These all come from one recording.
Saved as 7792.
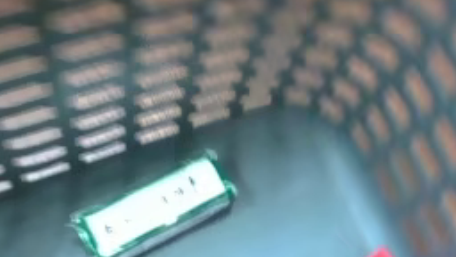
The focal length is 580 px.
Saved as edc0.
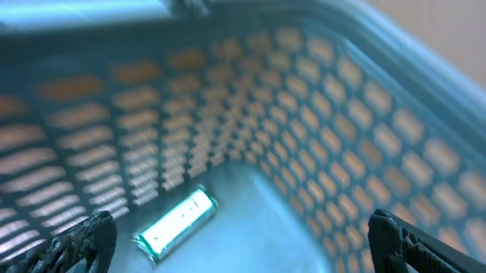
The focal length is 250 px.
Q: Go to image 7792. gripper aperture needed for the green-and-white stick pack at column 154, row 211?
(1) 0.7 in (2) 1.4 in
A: 2
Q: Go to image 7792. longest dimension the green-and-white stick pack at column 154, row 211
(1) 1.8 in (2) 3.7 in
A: 2
